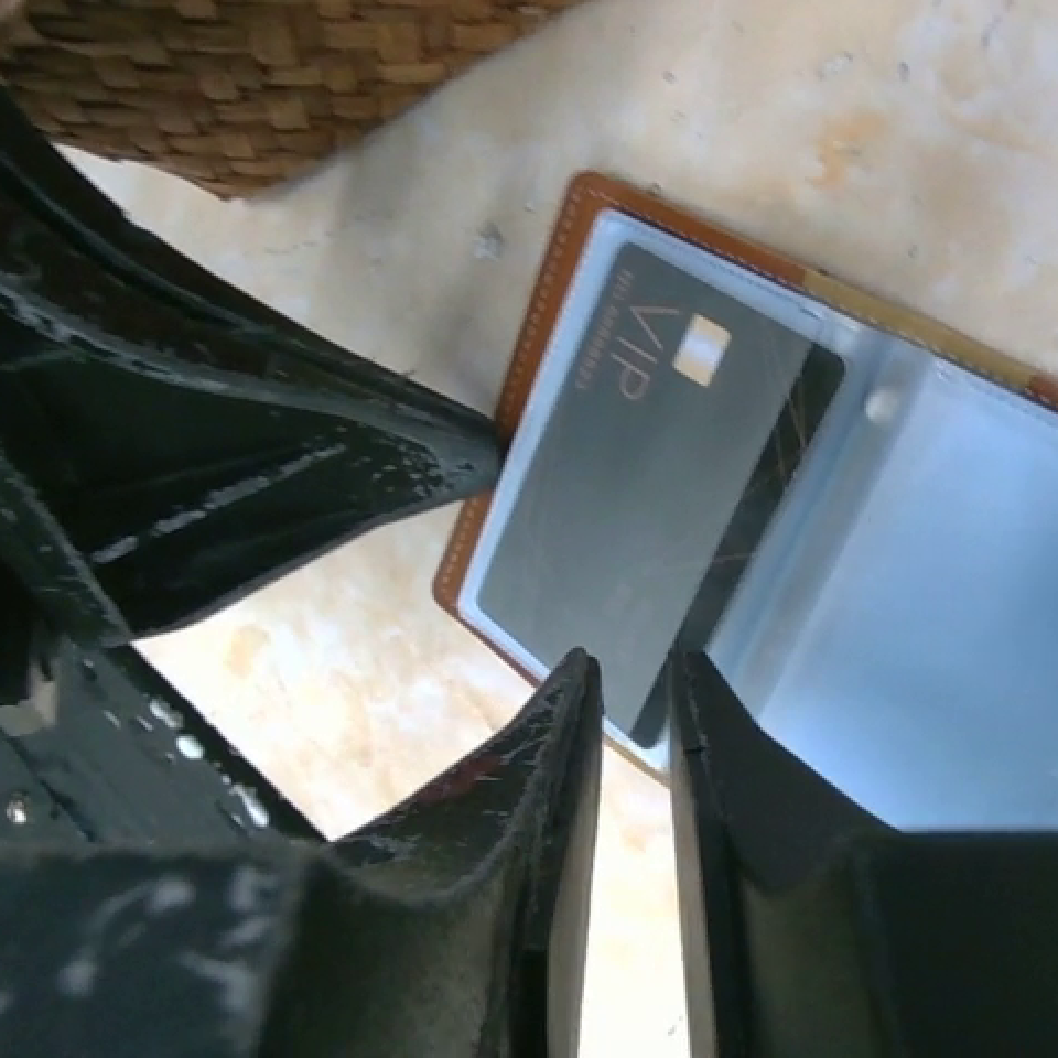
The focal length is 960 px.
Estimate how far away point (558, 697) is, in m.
0.120
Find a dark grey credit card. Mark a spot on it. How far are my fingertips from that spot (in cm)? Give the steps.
Where the fingertips would meet: pixel (638, 667), depth ≈ 14.9 cm
Dark grey credit card: pixel (699, 391), depth ≈ 17.7 cm
Ahead = object depth − fingertip depth = 17.7 − 14.9 = 2.8 cm
Right of the fingertips ≈ 1.1 cm
Down from the fingertips ≈ -4.7 cm
Distance = √(ahead² + right² + down²) = √(2.8² + 1.1² + (-4.7)²) = 5.6 cm
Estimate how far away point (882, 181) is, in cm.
16.6
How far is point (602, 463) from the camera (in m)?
0.190
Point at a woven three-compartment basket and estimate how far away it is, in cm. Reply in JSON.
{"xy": [219, 89], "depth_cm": 19.7}
